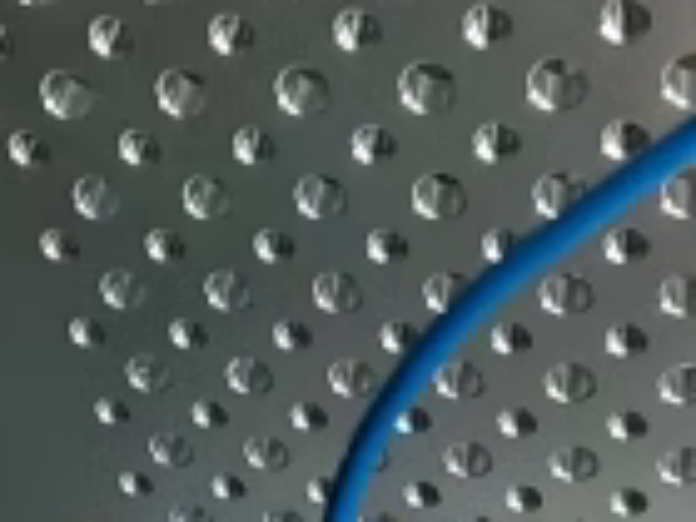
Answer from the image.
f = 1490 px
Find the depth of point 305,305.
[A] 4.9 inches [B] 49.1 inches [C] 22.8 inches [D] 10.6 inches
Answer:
D
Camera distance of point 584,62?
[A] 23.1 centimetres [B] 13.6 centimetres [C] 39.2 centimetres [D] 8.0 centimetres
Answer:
A
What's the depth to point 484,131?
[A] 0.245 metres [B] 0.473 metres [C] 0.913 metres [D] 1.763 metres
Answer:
A
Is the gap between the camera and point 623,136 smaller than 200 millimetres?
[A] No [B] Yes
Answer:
A
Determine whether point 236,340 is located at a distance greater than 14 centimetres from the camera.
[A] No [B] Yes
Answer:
B
